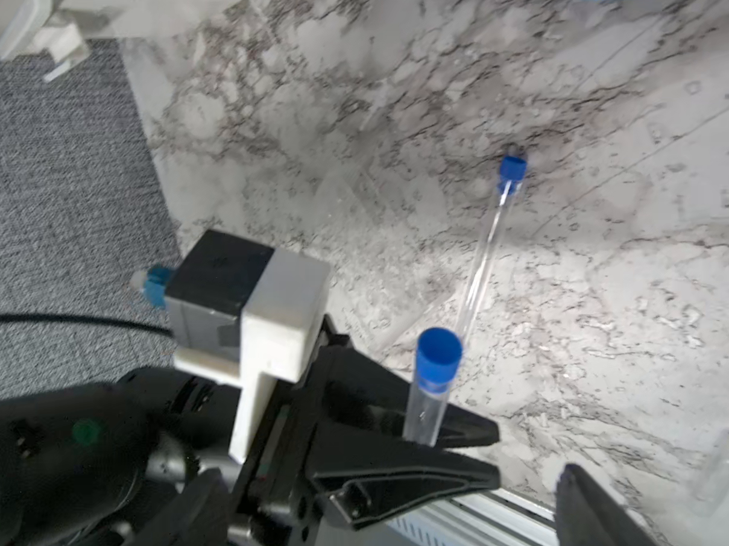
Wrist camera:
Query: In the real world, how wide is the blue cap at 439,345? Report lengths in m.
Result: 0.015 m
